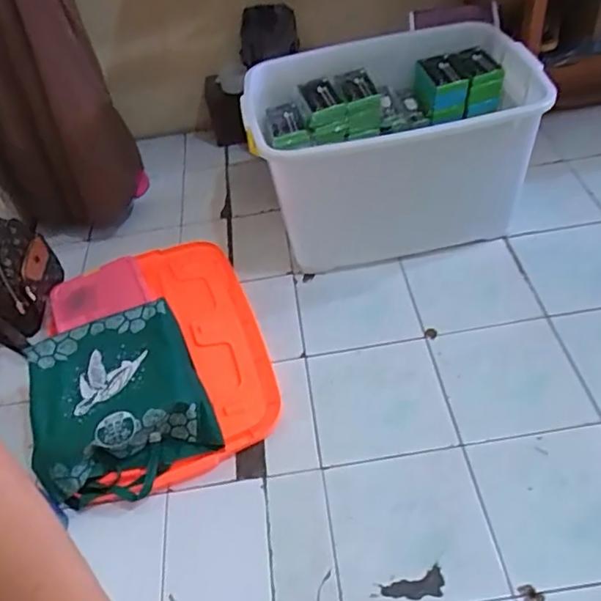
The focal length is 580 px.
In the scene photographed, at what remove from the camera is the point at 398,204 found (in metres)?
1.43

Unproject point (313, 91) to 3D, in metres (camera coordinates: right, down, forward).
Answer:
(0.034, -0.555, 1.539)

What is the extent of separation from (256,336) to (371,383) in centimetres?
31.1

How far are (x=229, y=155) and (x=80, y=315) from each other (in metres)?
0.76

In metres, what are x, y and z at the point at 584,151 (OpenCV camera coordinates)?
(0.900, -0.473, 1.831)

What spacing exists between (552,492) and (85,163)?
1361 mm

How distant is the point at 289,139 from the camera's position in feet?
5.03

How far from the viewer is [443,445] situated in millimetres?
1198

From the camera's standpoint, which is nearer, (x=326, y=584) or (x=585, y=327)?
(x=326, y=584)

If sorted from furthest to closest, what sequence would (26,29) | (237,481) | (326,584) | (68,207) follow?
(68,207), (26,29), (237,481), (326,584)

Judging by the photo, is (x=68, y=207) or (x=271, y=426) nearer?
(x=271, y=426)

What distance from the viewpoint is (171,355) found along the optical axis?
4.205ft

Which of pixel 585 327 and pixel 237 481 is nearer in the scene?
pixel 237 481

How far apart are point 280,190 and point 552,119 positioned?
1.05 m

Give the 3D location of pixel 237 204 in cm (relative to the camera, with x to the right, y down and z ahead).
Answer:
(-19.6, -30.2, 181.0)

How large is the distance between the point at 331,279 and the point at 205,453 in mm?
571

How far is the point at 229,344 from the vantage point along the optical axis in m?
1.42

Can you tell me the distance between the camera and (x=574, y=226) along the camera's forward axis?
159.6cm

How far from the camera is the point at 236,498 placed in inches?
46.34

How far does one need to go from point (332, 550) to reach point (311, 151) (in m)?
0.82

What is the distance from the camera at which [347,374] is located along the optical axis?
1.36m

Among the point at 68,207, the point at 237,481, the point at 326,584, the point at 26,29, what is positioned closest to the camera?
the point at 326,584

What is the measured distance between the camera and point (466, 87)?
1554 millimetres
